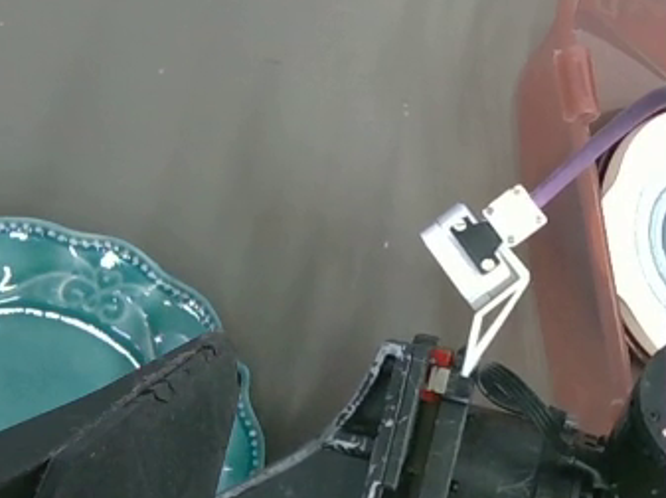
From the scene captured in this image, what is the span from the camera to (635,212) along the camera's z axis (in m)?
0.485

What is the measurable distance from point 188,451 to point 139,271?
243mm

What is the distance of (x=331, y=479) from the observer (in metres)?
0.281

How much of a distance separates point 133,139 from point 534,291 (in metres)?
0.249

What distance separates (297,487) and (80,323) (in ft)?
0.446

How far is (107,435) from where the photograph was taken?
0.337 ft

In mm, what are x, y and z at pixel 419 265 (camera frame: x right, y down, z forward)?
(51, 10, 445)

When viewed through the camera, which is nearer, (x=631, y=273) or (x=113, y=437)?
(x=113, y=437)

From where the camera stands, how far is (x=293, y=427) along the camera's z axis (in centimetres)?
39.6

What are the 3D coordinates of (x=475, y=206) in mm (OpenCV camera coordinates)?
(88, -26, 469)

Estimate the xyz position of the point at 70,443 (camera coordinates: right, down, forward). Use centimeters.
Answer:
(-3.1, 2.3, 9.7)

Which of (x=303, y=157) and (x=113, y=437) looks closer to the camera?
(x=113, y=437)

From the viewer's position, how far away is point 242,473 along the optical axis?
362mm

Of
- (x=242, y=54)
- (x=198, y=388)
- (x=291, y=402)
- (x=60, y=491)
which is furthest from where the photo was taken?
(x=242, y=54)

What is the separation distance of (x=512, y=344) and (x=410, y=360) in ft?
0.695

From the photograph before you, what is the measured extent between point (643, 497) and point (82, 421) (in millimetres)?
211

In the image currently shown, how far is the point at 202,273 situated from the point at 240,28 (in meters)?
0.137

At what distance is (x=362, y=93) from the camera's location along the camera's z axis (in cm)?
45.4

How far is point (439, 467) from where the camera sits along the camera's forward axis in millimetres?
272

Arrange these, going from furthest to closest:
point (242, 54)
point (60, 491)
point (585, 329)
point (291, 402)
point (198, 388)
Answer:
1. point (585, 329)
2. point (242, 54)
3. point (291, 402)
4. point (198, 388)
5. point (60, 491)

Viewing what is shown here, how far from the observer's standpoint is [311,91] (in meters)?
0.440

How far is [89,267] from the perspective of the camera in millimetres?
357

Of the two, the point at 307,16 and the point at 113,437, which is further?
the point at 307,16
